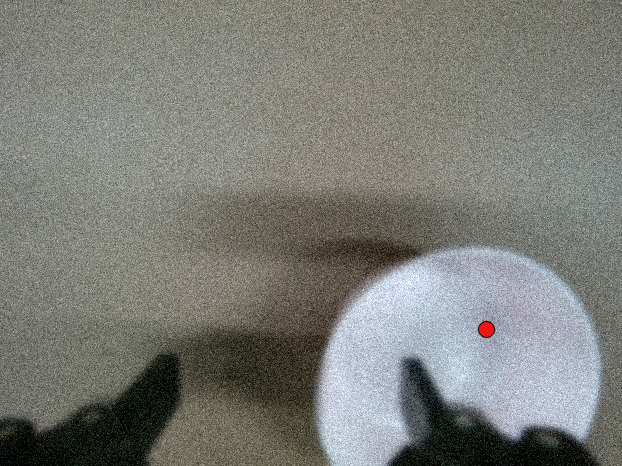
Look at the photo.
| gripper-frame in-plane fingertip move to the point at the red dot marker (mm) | right 101, up 11 |
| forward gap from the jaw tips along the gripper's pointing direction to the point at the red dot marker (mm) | 34 |
